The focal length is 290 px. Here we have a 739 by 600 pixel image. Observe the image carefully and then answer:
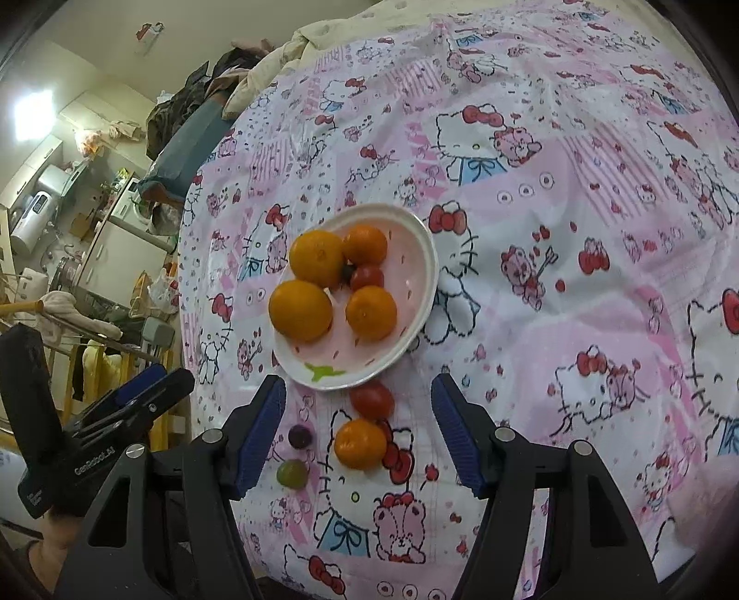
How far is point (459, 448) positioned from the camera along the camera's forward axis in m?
0.08

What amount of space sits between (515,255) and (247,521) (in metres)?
0.38

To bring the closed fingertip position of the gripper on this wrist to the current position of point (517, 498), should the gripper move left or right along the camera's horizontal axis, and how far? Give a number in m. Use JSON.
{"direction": "right", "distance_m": 0.038}

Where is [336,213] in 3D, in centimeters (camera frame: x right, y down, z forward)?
(-2.6, -11.0, 31.9)

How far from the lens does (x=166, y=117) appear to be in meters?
0.62

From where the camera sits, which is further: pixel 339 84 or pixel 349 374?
pixel 339 84

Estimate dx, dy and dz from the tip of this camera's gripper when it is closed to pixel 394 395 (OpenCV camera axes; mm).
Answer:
(29, 36, 98)

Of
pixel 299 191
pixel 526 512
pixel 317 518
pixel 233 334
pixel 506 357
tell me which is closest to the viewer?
pixel 526 512

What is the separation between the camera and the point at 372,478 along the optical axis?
0.673ft

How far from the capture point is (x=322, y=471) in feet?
0.77

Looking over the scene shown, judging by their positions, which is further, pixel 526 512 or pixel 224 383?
pixel 224 383

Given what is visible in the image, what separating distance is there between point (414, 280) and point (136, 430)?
9.60 inches

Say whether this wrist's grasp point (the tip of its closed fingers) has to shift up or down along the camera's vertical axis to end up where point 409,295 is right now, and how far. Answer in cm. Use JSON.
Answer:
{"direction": "up", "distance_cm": 4.8}

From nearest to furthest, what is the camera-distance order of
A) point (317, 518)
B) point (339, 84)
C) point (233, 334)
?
point (317, 518) → point (233, 334) → point (339, 84)

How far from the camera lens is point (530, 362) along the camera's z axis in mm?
175

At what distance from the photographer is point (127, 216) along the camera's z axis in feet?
6.20

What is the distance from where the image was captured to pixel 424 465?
0.19 m

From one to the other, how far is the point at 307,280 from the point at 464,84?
340 mm

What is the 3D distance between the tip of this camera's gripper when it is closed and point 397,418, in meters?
0.11

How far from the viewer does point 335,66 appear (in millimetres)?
483

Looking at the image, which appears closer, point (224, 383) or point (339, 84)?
point (224, 383)

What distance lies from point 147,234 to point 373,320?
279.8 cm

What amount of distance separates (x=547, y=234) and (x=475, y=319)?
9.4 centimetres

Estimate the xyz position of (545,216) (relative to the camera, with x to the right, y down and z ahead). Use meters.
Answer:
(0.154, -0.075, 0.189)

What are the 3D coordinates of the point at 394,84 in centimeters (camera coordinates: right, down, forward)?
(6.1, -37.3, 36.5)

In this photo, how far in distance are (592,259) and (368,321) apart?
0.19m

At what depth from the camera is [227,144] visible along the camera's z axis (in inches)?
19.97
